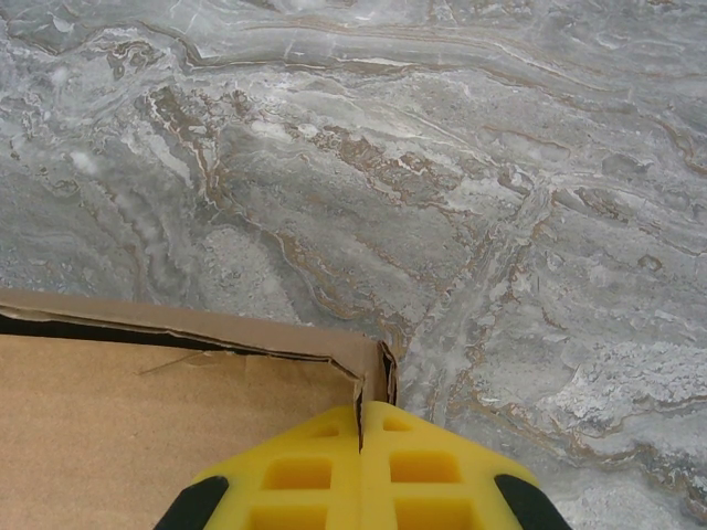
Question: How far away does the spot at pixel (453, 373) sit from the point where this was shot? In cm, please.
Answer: 27 centimetres

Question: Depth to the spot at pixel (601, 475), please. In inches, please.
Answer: 9 inches

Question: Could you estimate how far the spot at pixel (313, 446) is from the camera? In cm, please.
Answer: 7 centimetres

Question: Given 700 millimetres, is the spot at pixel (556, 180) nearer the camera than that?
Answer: yep

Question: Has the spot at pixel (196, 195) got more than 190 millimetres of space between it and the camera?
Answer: yep

